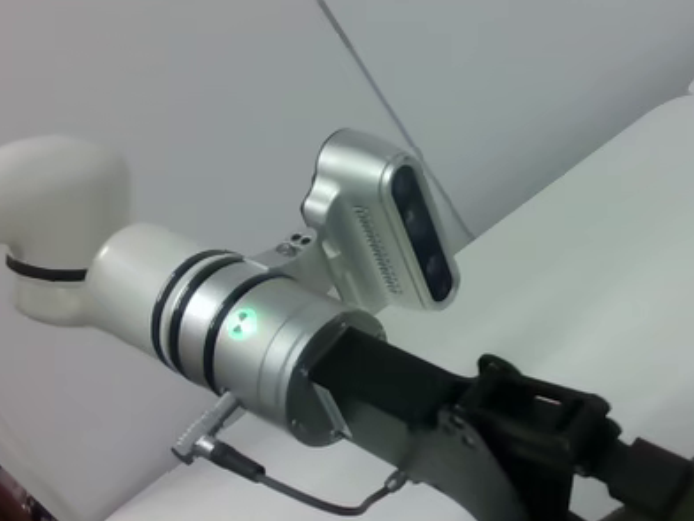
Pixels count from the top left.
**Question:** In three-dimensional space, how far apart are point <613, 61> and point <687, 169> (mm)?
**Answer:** The distance separating point <613, 61> and point <687, 169> is roughly 245 mm.

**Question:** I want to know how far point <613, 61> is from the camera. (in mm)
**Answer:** In camera coordinates, point <613, 61> has a depth of 986 mm.

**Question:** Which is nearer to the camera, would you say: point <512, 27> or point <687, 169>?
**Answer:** For point <512, 27> versus point <687, 169>, closer to the camera is point <687, 169>.

